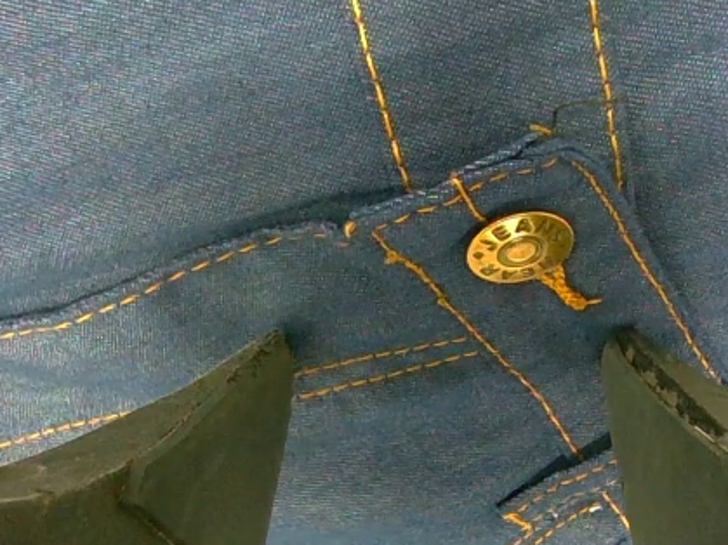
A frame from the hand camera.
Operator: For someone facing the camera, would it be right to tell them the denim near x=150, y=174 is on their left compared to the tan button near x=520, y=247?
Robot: no
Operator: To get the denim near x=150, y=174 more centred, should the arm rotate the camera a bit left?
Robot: yes
